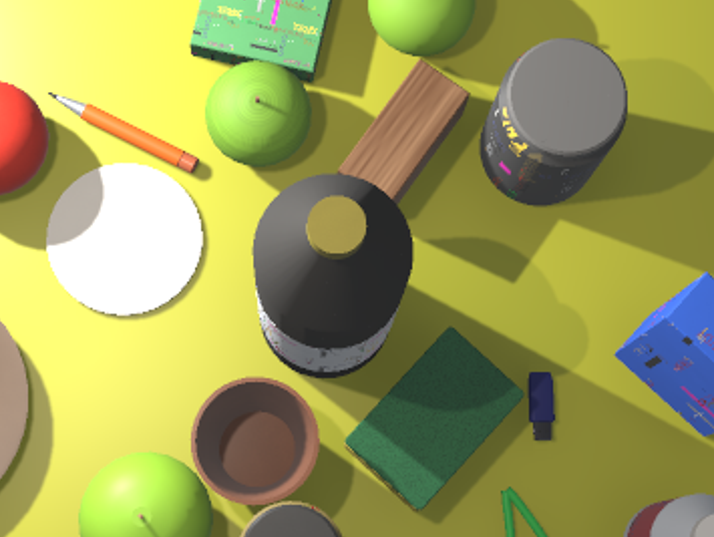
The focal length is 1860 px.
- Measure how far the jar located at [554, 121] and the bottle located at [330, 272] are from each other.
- 0.225 m
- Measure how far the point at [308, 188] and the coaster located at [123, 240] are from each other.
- 0.274 m
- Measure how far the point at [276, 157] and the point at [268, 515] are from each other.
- 0.259 m
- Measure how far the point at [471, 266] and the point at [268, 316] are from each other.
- 0.215 m
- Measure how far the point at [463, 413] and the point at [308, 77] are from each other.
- 0.252 m
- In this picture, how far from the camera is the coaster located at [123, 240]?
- 1.249 m
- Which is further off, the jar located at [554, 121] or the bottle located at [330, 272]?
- the jar
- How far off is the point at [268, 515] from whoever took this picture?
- 1.080 m
